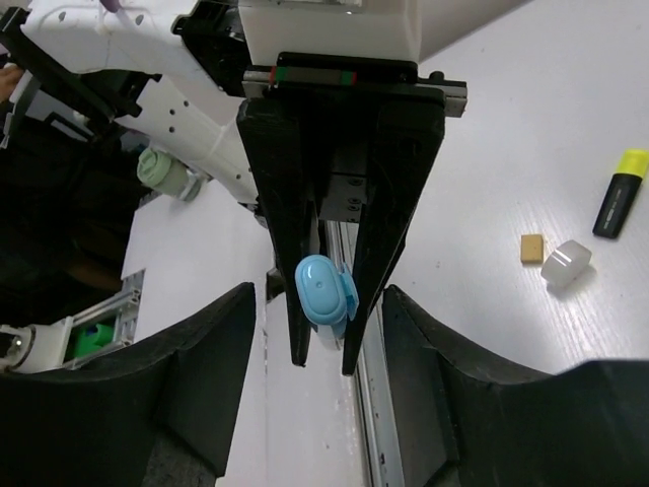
Q1. What is the current distance between the fingertips and the eraser at (x=530, y=242) in m?
A1. 0.393 m

Q2. What is the current distance between the fingertips and the yellow highlighter at (x=632, y=169) in m?
A2. 0.447 m

